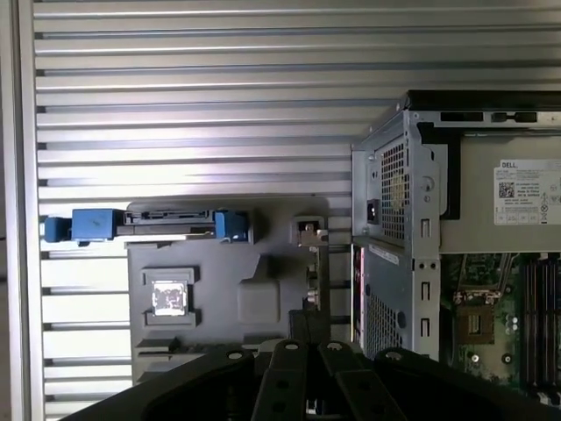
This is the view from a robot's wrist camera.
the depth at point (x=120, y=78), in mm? 374
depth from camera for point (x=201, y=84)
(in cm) 37.5
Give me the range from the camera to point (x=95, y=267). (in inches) 14.8
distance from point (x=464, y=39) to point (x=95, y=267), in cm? 47.4
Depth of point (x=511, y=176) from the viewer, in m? 0.223
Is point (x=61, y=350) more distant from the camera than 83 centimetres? no
